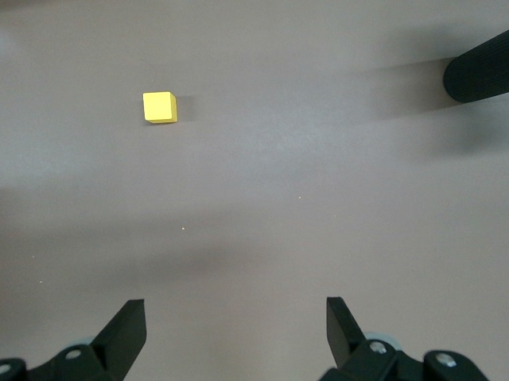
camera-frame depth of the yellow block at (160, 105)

approximately 55.4 centimetres

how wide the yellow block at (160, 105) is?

approximately 5.6 centimetres

